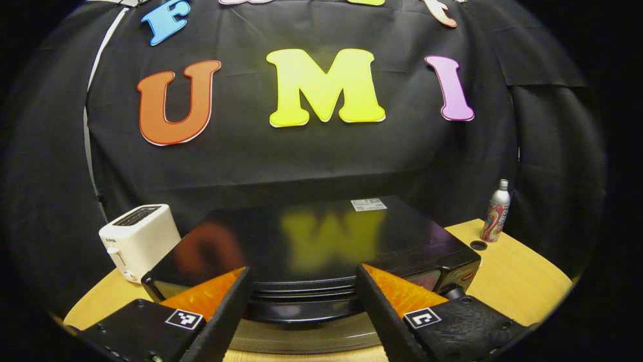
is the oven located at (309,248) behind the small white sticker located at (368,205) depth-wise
No
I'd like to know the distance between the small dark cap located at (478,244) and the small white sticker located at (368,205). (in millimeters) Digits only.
363
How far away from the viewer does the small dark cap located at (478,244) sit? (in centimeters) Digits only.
37.6
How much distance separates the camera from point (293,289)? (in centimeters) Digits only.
13.0
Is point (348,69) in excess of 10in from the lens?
Yes
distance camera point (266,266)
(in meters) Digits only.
0.156
